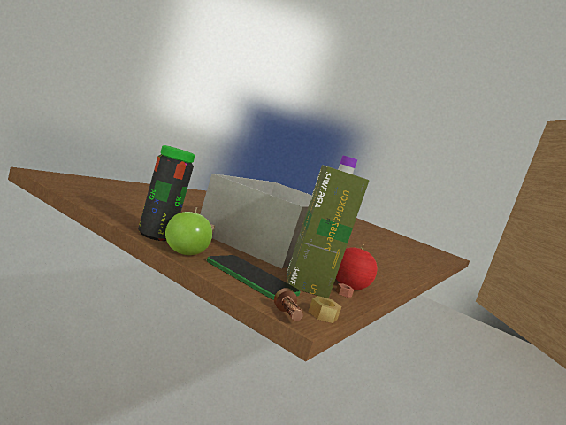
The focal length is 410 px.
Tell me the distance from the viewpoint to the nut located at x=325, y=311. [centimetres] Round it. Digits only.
57
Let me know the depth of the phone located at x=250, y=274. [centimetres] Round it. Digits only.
64
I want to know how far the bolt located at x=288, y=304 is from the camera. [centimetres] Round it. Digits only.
54
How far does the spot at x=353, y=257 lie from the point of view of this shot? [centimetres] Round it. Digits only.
74
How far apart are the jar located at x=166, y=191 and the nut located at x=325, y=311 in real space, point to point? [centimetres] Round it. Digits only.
32
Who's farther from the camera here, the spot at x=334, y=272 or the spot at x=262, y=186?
spot at x=262, y=186
